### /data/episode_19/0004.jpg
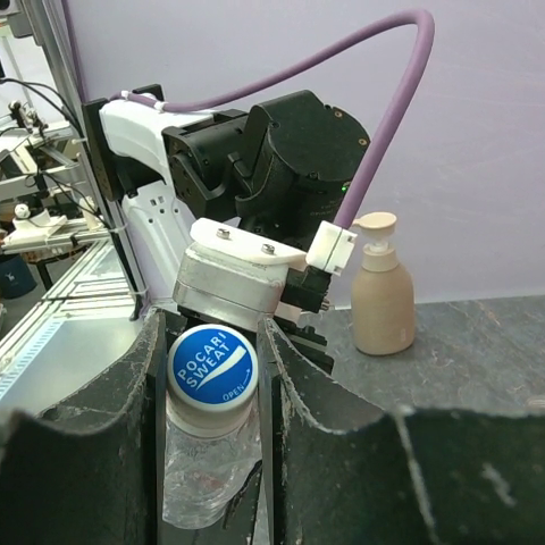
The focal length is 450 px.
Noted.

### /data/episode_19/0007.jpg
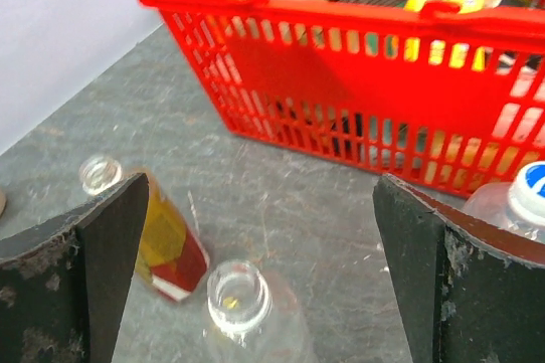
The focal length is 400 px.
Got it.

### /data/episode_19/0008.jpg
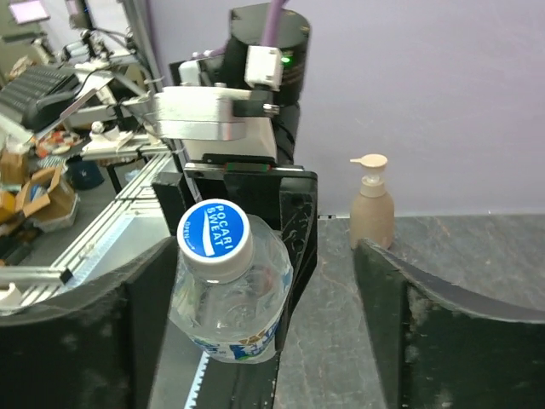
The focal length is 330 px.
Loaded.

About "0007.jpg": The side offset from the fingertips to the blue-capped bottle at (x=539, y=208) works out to 14.4 cm right.
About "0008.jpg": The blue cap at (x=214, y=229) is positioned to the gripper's left.
